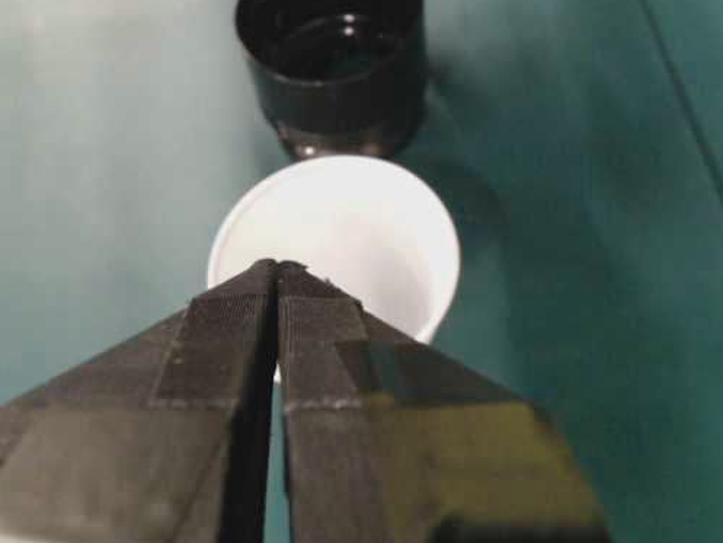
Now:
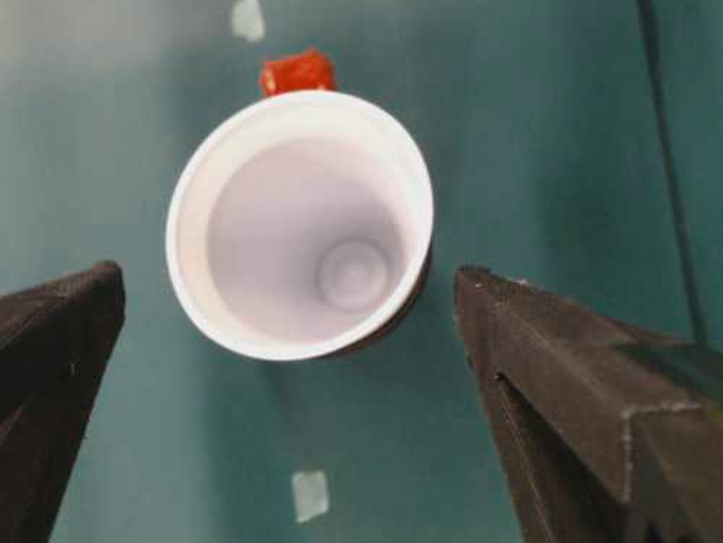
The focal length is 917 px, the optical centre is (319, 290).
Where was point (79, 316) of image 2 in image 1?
on the gripper
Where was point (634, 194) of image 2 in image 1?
[615, 27]
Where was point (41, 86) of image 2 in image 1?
[123, 15]
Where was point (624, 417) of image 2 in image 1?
on the gripper
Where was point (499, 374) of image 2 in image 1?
on the gripper
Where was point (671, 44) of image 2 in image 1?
out of view
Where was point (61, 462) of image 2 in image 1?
on the gripper
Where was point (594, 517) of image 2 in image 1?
on the gripper
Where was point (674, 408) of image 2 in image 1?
on the gripper
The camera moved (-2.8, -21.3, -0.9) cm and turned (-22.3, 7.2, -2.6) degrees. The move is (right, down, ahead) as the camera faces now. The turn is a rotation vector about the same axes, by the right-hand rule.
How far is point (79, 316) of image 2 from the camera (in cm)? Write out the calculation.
In image 1: it moves with the camera, so can't triangulate
Estimated depth ≈ 10.6 cm
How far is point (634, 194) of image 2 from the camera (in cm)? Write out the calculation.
In image 1: (615, 27)
Lens distortion: small
With the camera's turn undone = (615, 27) rotated by (22.3, -7.2, 2.6) degrees = (562, -399)
Disparity in y = -399 - 194 = -593 px
Pixels from centre = -399 - 290 = -689 px
Depth = (focal length · move down - pixels from centre · move ahead) / disparity = (917 · (-21.3) - (-689) · (-0.9)) / (-593) = (-19532.1 - 620.1) / (-593) = -20152.2 / (-593) = 34.0 cm
